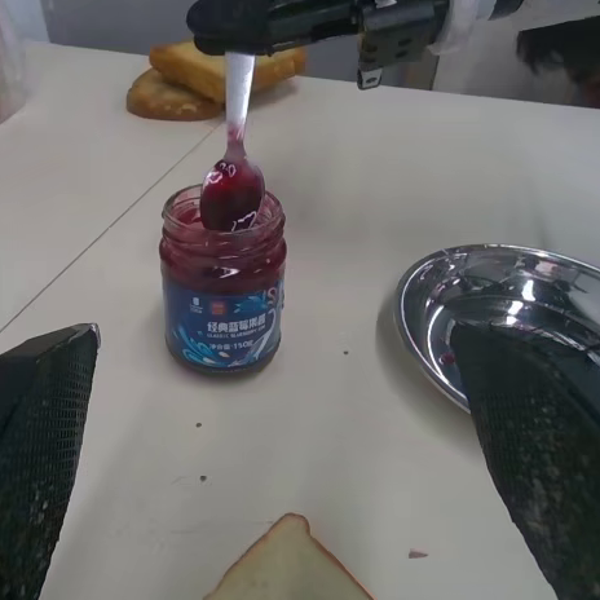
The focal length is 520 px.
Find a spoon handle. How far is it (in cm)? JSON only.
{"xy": [239, 64], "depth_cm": 22.6}
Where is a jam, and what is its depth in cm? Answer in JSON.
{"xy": [223, 276], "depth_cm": 20.8}
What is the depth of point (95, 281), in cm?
30.6
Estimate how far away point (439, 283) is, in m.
0.28
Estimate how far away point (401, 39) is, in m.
0.21
